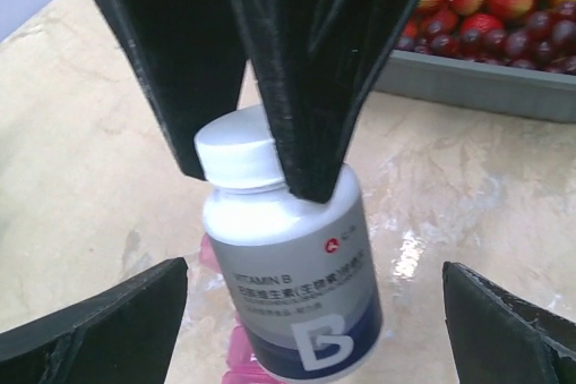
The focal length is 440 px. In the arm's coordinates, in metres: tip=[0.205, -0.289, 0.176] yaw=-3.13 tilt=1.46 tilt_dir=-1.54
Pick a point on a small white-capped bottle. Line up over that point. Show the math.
Small white-capped bottle: at (293, 256)
Where the gripper would land: (313, 276)
Error right in the picture ≈ 0.002 m
Error up in the picture ≈ -0.008 m, after correcting for the viewing angle (in raw pixels, the point is above the landing spot)
Picture right, in the arm's axes = (cos(yaw), sin(yaw)) = (cos(-3.13), sin(-3.13)) = (-1.000, -0.012)
Picture up, in the arm's axes = (-sin(yaw), cos(yaw)) = (0.012, -1.000)
Move = error right * picture right + error up * picture up = 0.002 * (-1.000, -0.012) + (-0.008) * (0.012, -1.000) = (-0.002, 0.008) m
Target = tip + move = (0.205, -0.289) + (-0.002, 0.008) = (0.203, -0.281) m
Length of the move = sqrt((-0.002)^2 + 0.008^2) = 0.008 m
Lined up to begin with (within 0.02 m)? 0.008 < 0.02, so yes
